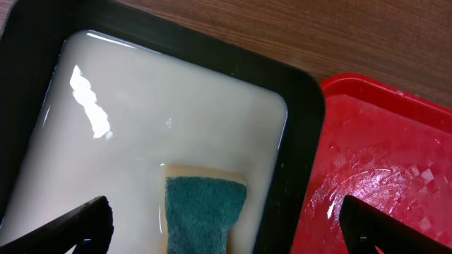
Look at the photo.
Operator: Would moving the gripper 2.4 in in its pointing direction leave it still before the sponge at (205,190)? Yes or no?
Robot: No
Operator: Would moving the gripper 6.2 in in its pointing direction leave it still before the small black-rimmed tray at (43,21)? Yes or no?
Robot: No
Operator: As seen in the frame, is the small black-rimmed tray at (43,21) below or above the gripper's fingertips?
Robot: Above
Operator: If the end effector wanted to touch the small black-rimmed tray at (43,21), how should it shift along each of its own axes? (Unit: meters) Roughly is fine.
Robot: Left: 0.11 m, up: 0.07 m, forward: 0.08 m
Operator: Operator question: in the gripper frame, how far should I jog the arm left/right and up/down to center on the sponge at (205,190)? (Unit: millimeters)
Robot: Left: 12 mm, down: 26 mm
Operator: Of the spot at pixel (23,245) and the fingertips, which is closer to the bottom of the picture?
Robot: The spot at pixel (23,245)
